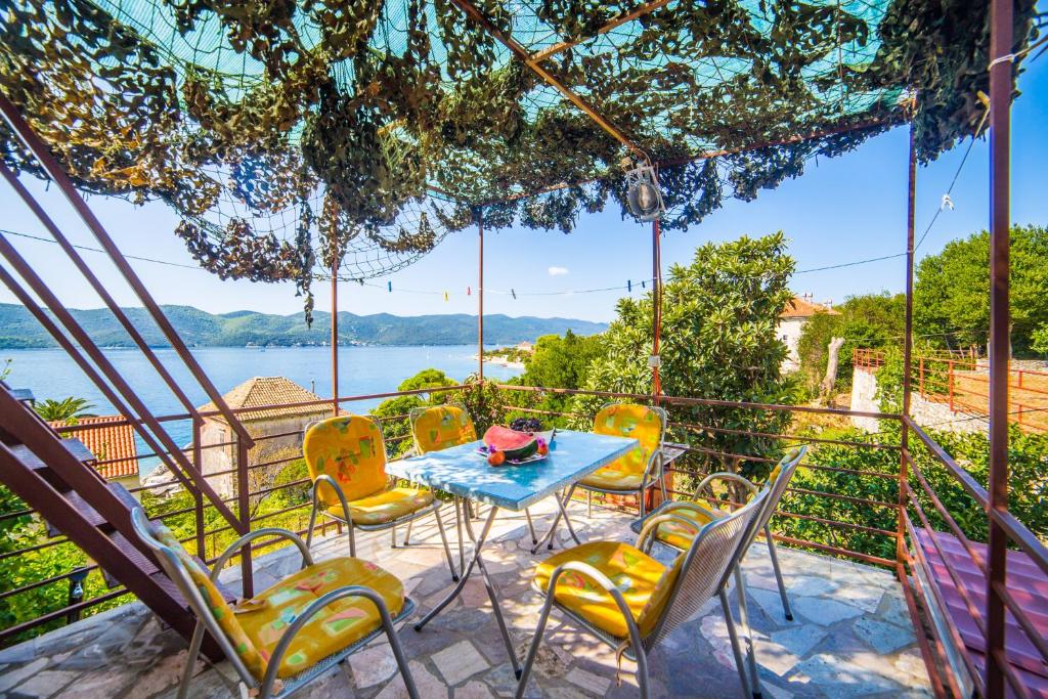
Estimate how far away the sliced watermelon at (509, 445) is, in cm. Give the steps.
Endpoints: (482, 437), (536, 450)
Real size ≈ 28.6 cm
Size in the image = sqrt((536 - 482)^2 + (450 - 437)^2) = 56 px
Focal length ≈ 440 px
Distance = focal length * real size / size in the image = 440 * 28.6 / 56 = 224.7 cm
